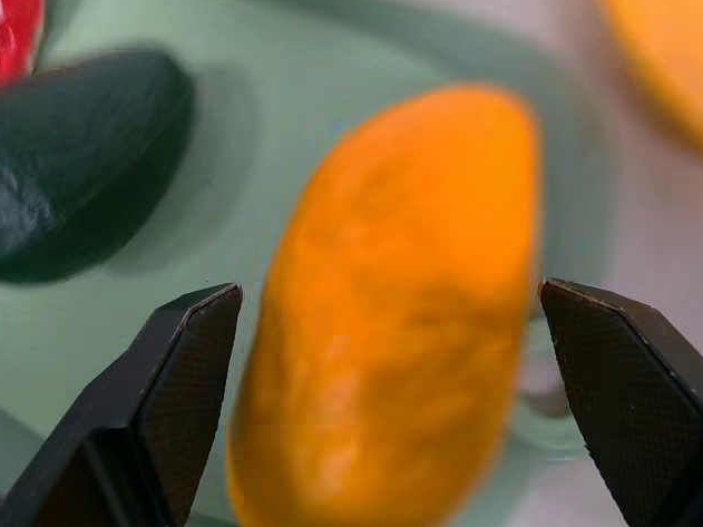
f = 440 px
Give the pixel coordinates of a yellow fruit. (x=394, y=321)
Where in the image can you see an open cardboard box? I can't answer that: there isn't an open cardboard box in the photo.
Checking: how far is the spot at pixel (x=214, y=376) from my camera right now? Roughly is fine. about 8 cm
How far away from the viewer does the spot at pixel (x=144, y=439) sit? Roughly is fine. about 6 cm
